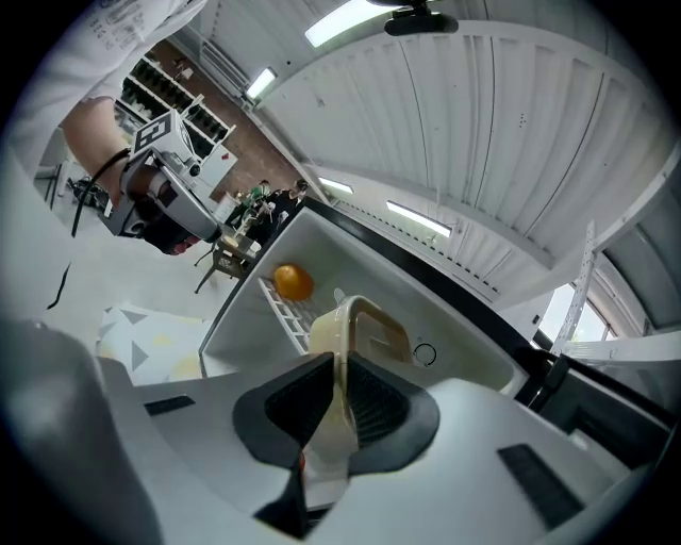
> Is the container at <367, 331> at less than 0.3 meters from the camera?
yes
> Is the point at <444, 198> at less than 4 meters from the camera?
yes
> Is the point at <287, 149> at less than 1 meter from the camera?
no
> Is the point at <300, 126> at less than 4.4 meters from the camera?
yes
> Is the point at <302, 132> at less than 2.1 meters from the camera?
no
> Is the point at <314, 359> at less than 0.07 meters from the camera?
no
